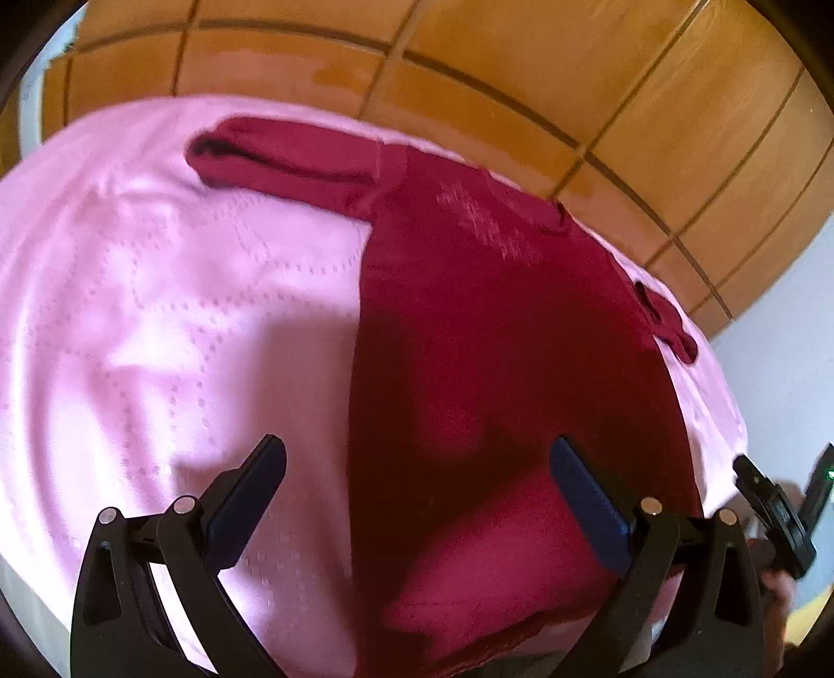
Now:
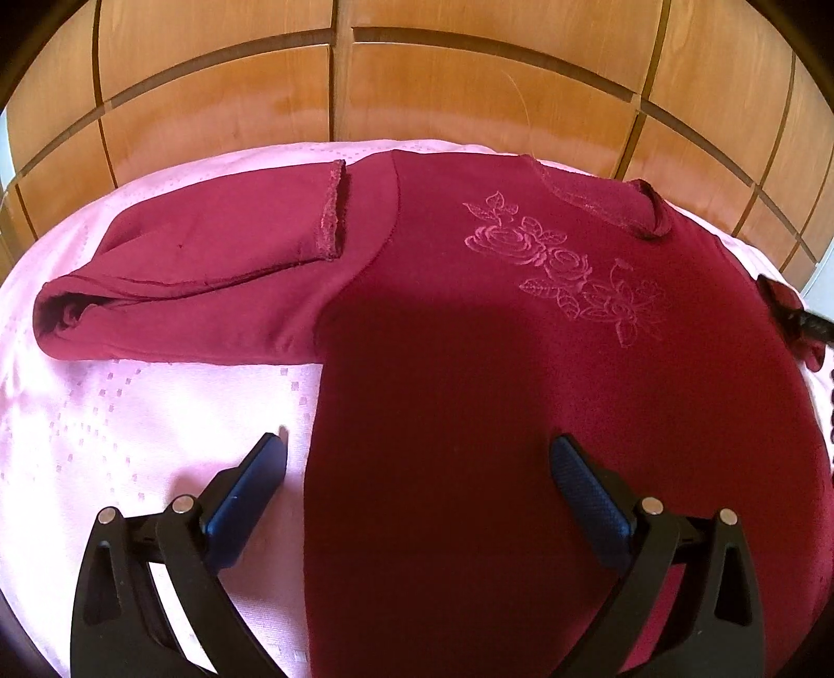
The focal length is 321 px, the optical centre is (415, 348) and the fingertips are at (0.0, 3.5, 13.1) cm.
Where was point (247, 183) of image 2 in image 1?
[331, 132]
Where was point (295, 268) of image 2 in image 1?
[359, 182]
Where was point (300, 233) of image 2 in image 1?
[365, 168]
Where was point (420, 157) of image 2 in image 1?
[422, 151]
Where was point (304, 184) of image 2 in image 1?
[364, 146]
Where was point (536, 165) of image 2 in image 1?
[488, 176]
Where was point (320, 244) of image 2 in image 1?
[373, 176]
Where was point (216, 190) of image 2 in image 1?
[310, 128]
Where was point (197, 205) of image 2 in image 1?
[296, 132]
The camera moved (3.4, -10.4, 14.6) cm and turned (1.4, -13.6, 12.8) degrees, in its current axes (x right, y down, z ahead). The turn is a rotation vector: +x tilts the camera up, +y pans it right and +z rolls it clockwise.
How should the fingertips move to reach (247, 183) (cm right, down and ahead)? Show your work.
Match in image 1: (331, 132)
Lens distortion: too large to triangulate
Depth by eye: about 16.5 cm
Right of the camera: about -10.8 cm
Down from the camera: about -10.5 cm
Offset = (right, down, depth) - fingertips = (-10.8, -10.5, 16.5) - (0.0, 3.5, 13.1) = (-10.8, -14.0, 3.4) cm
Would closing now pinch that exact spot? no
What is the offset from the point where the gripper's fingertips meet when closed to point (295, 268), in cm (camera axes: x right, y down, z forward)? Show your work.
Match in image 1: (359, 182)
Lens distortion: too large to triangulate
Depth by eye: about 13.6 cm
Right of the camera: about -5.5 cm
Down from the camera: about -3.6 cm
Offset = (right, down, depth) - fingertips = (-5.5, -3.6, 13.6) - (0.0, 3.5, 13.1) = (-5.5, -7.1, 0.5) cm
Would closing now pinch that exact spot? no
